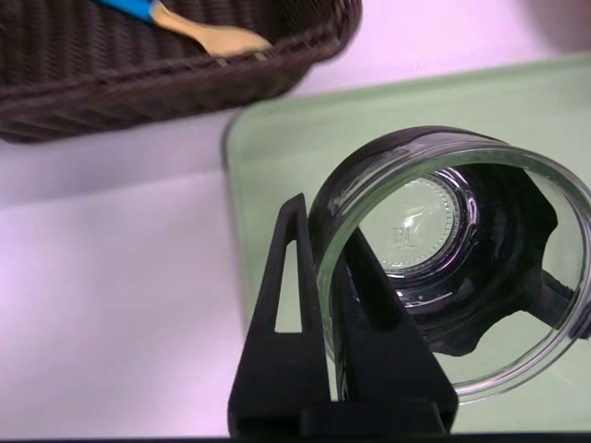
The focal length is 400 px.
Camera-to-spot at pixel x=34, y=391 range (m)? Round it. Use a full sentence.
The estimated depth of the spot at pixel x=34, y=391 from the camera is 0.26 meters.
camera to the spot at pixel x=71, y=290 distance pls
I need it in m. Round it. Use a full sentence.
Measured from the camera, the spot at pixel x=71, y=290 is 0.28 meters away.
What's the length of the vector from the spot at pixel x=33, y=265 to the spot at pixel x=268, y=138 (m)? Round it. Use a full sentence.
The actual distance between the spot at pixel x=33, y=265 and the spot at pixel x=268, y=138 is close to 0.20 meters.
